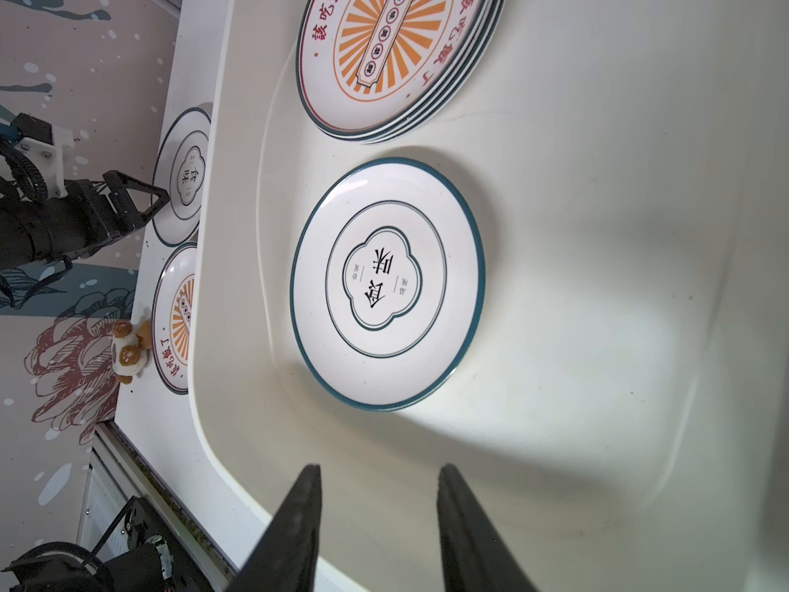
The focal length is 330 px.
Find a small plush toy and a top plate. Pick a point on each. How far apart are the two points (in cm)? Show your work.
Small plush toy: pixel (129, 340), depth ≈ 49.1 cm
Top plate: pixel (378, 50), depth ≈ 26.3 cm
Difference across the image ≈ 44.3 cm
Depth difference = 49.1 - 26.3 = 22.8 cm
Distance = √(difference across the image² + depth difference²) = √(44.3² + 22.8²) = 49.8 cm
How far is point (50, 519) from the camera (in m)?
0.581
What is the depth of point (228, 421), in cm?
26.4
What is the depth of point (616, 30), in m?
0.190
